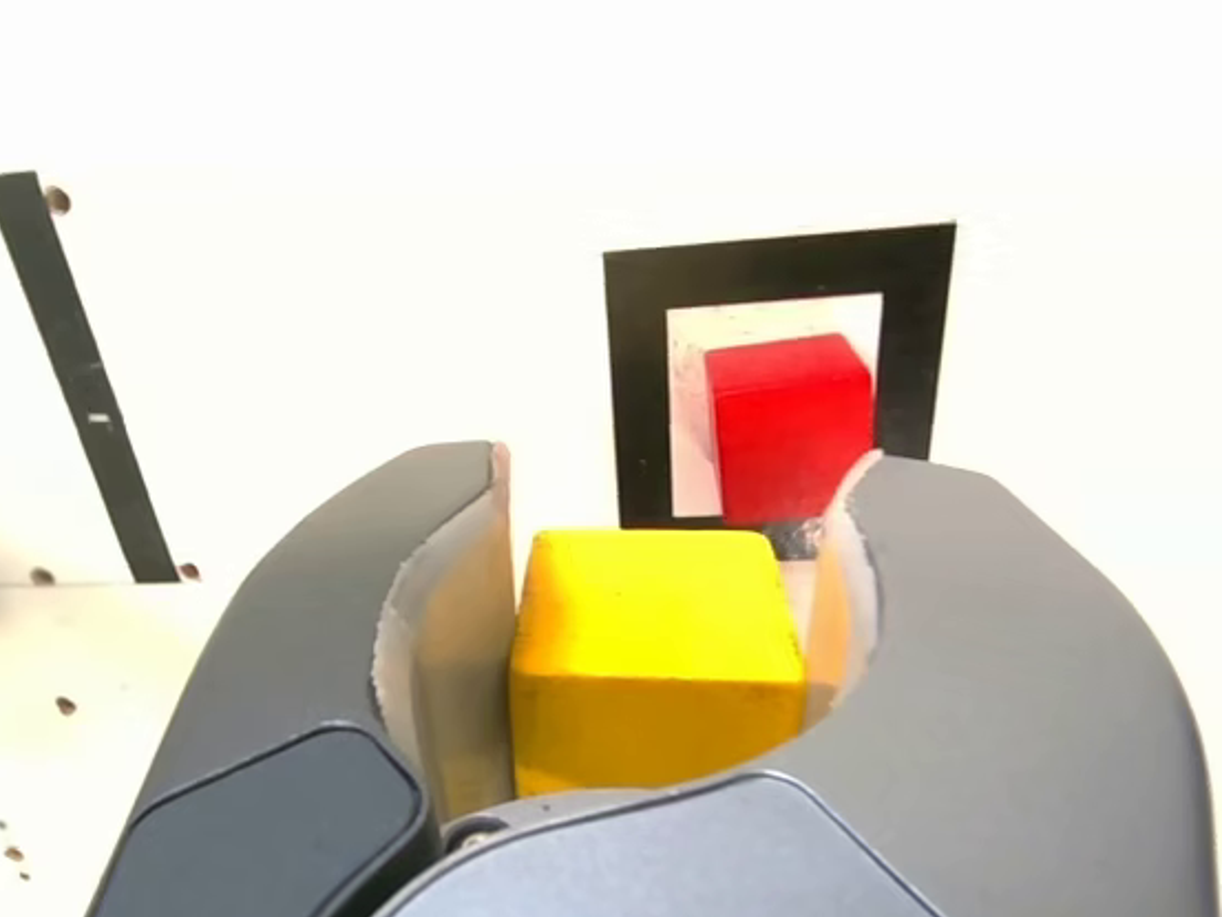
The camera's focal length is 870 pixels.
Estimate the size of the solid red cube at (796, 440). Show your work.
Actual size: about 5.2 cm
Opposite edges: (784, 342), (806, 517)
Apparent size = sqrt((806 - 784)^2 + (517 - 342)^2) = 176 px
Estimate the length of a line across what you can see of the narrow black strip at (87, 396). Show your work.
Actual size: about 14.8 cm
Opposite edges: (7, 174), (154, 581)
Apparent size = sqrt((154 - 7)^2 + (581 - 174)^2) = 433 px
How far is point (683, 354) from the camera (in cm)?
26.5
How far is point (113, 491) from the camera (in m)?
0.32
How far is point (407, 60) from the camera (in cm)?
23.6
